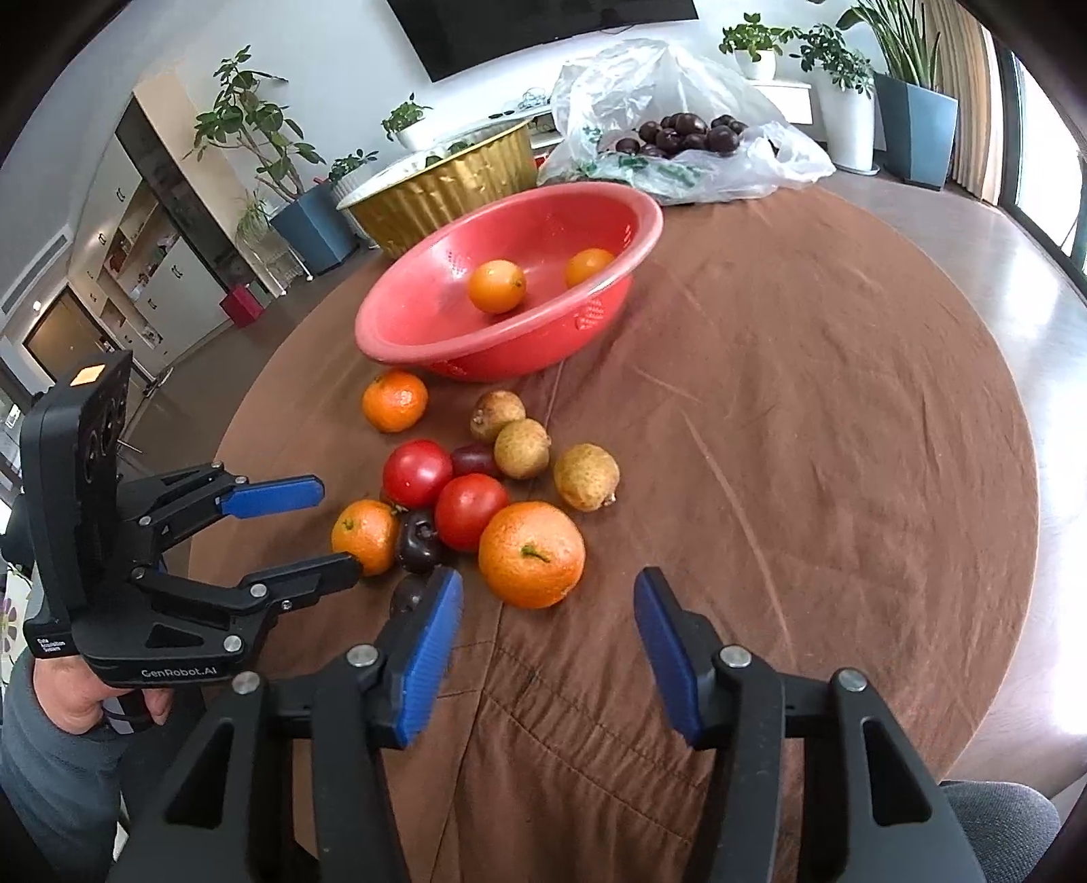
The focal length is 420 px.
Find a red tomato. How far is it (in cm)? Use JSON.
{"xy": [469, 501], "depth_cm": 16.3}
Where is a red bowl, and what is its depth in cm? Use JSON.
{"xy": [416, 317], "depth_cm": 26.8}
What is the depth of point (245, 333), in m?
2.292
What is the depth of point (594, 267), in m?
0.221
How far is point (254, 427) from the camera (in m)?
0.333
